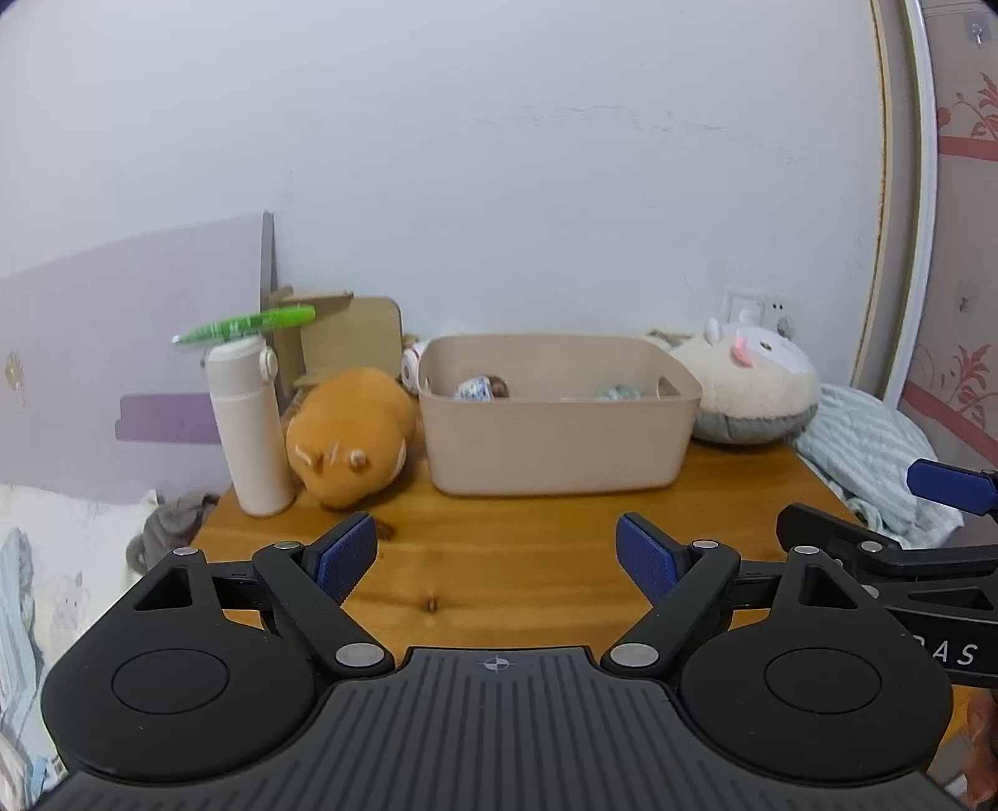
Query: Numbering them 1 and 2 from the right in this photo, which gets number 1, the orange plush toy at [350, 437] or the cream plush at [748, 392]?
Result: The cream plush
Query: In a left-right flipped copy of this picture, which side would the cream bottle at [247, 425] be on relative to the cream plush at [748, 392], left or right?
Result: Right
